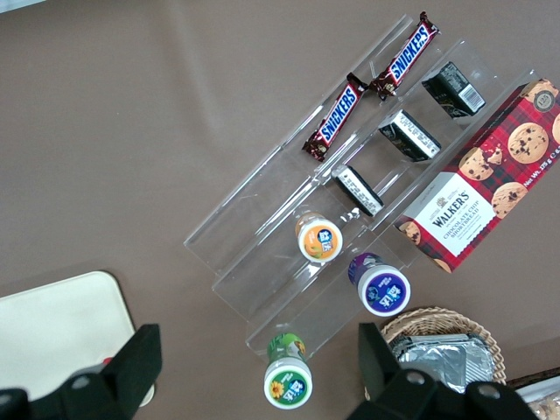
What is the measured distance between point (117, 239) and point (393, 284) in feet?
1.459

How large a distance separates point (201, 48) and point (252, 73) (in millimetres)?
88

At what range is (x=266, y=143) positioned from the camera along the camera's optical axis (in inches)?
22.56

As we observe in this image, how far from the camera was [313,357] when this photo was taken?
24.09 inches

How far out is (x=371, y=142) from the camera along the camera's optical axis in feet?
1.903

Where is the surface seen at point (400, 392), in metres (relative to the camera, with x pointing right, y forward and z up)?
(0.031, 0.095, -0.050)

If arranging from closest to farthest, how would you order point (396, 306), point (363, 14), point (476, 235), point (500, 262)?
point (396, 306) < point (476, 235) < point (363, 14) < point (500, 262)

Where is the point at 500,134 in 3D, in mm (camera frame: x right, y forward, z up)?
(257, 419, 88)

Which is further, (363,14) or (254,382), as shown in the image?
(254,382)

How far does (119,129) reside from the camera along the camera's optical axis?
55.9cm

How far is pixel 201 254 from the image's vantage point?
1.925ft

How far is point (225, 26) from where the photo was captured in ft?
1.811

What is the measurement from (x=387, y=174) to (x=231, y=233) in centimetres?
28.1

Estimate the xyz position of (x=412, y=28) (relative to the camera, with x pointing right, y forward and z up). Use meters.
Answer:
(0.204, 0.560, 0.287)

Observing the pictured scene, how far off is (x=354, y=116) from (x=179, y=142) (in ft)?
0.955

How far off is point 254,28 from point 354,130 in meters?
0.229

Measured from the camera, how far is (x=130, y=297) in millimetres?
589

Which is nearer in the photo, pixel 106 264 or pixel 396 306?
pixel 396 306

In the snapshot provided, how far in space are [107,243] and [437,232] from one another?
0.504 meters

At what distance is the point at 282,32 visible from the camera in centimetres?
55.7

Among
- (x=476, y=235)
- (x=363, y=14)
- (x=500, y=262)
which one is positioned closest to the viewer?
(x=476, y=235)

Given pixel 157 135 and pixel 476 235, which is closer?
pixel 476 235

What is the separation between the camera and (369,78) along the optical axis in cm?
56.5
